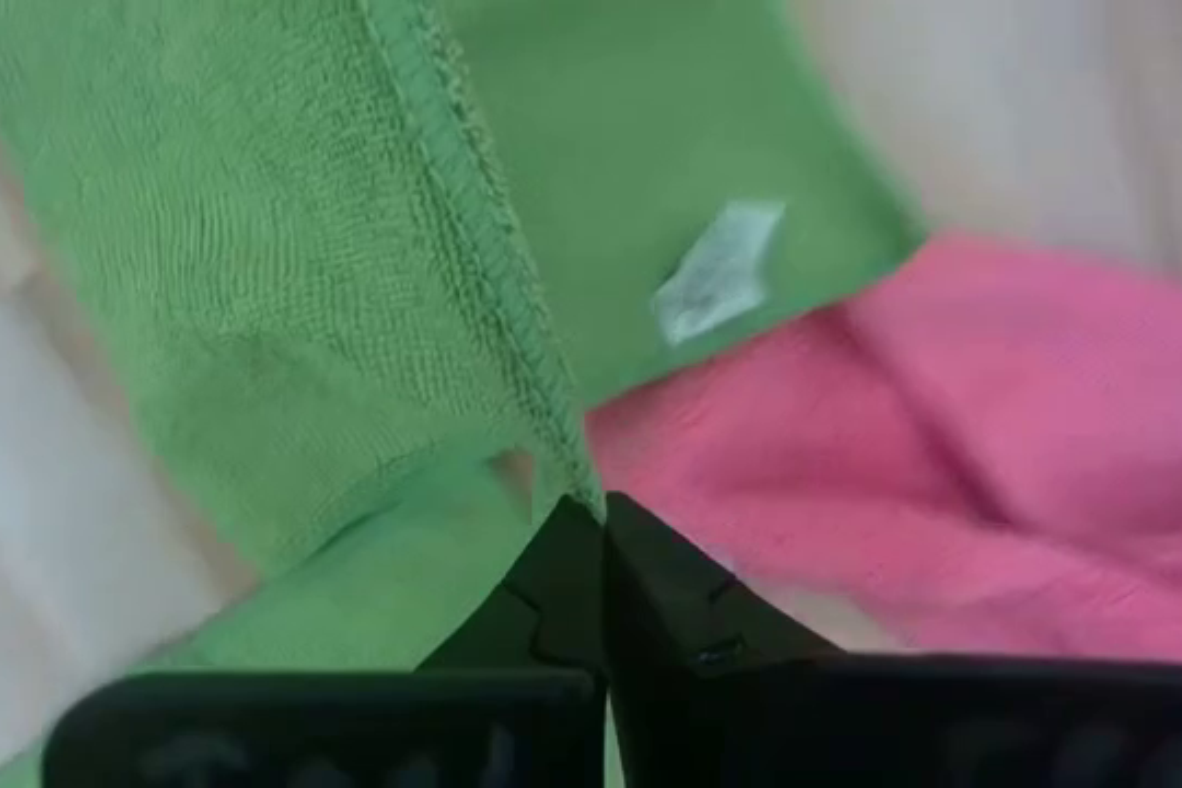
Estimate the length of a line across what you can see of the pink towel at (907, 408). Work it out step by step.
Physical size: about 8.7 cm
Opposite edges: (897, 632), (914, 260)
Apparent size = sqrt((914 - 897)^2 + (632 - 260)^2) = 372 px
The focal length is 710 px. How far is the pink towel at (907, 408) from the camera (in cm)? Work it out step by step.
Distance = focal length * physical size / apparent size = 710 * 8.7 / 372 = 16.6 cm
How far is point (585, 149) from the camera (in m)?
0.16
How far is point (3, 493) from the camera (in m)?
0.17
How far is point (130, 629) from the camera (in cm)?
17.8
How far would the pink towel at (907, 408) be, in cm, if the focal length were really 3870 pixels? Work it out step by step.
Distance = focal length * physical size / apparent size = 3870 * 8.7 / 372 = 90.5 cm
